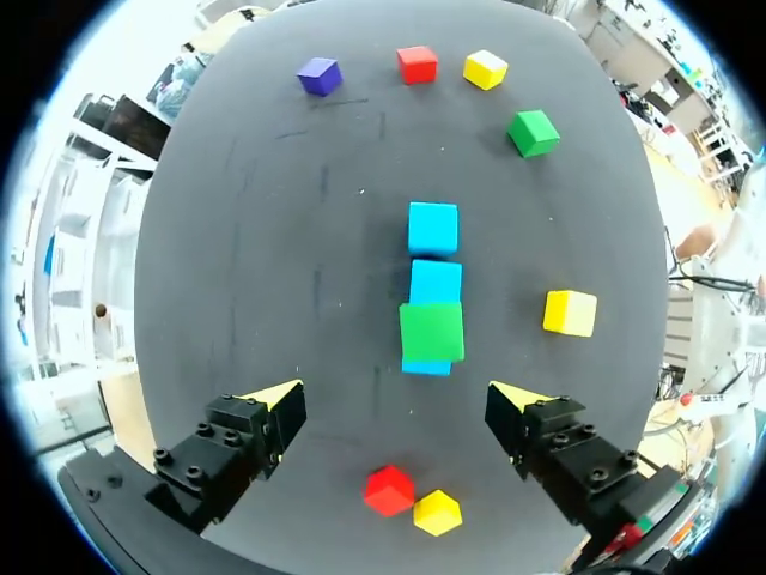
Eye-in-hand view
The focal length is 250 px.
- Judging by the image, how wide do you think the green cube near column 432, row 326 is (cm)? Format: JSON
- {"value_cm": 3.0}
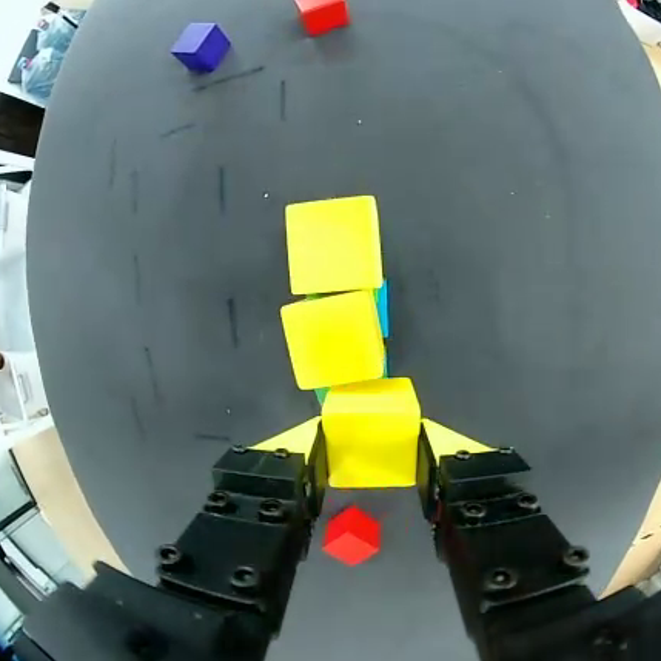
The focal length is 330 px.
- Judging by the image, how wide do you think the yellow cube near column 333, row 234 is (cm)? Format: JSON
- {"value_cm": 3.0}
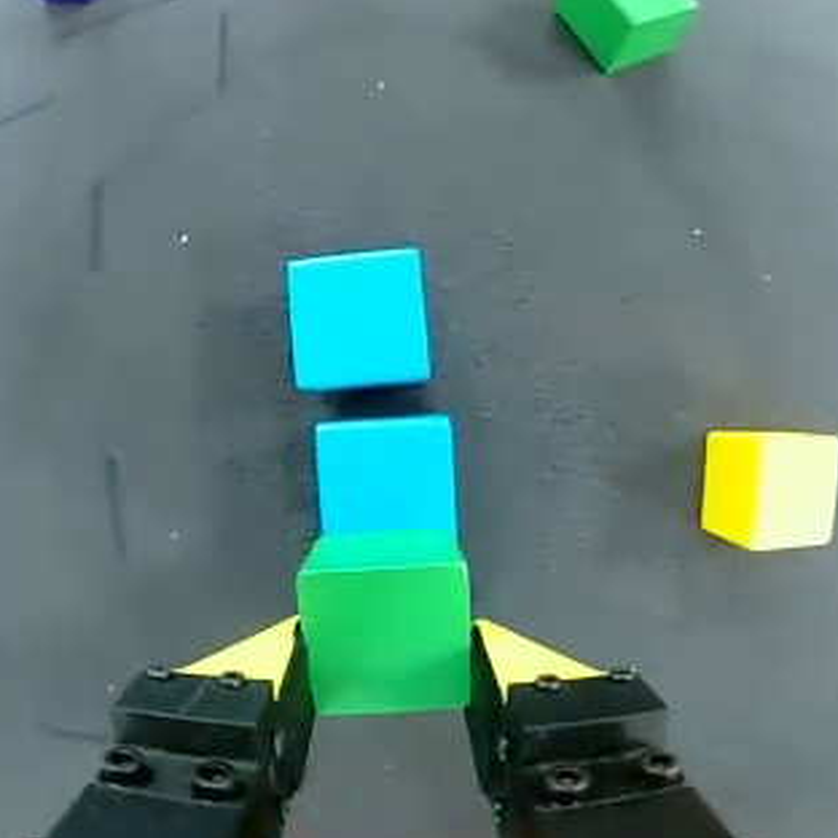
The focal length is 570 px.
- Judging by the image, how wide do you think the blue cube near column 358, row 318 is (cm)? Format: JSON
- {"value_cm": 3.0}
